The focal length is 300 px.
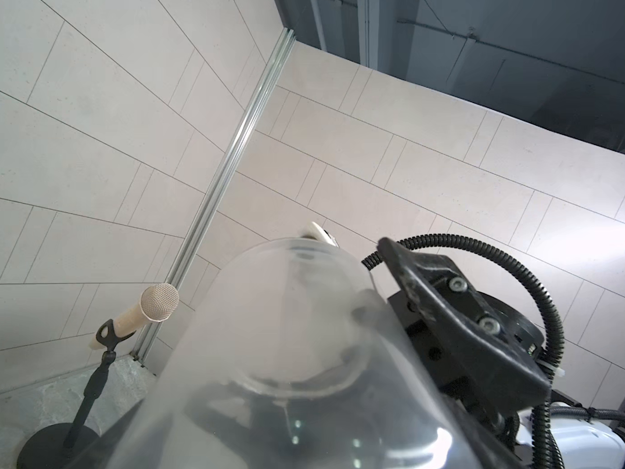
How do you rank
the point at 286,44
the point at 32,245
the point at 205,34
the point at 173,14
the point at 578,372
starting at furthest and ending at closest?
the point at 286,44 > the point at 578,372 > the point at 205,34 > the point at 173,14 > the point at 32,245

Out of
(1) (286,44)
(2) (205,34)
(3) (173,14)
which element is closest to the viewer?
(3) (173,14)

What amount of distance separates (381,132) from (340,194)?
18.4 cm

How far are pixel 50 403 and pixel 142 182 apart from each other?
1.367ft

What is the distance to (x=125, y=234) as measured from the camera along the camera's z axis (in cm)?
62.8

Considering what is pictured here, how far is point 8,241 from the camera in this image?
17.05 inches

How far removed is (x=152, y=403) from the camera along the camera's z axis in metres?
0.07

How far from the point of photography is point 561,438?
0.899 ft

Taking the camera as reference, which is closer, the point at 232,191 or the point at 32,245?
the point at 32,245

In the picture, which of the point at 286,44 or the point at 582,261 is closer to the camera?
the point at 582,261

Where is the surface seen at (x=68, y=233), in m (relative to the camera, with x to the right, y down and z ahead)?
(-0.438, -0.003, 0.512)

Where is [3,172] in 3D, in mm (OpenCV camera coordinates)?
(-434, -83, 396)

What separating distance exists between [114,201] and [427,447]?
66.3 cm

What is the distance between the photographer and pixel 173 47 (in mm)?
552

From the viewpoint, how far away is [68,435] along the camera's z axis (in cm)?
45.8

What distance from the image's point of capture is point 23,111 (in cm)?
38.9

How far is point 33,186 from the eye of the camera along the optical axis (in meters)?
0.43

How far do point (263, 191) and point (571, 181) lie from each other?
28.53 inches

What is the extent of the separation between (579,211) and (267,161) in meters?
0.74

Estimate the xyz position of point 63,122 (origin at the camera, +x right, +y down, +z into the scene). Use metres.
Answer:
(-0.384, -0.162, 0.440)

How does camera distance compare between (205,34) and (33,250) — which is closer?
(33,250)

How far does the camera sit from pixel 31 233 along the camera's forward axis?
0.46m

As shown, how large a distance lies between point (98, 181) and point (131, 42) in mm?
230
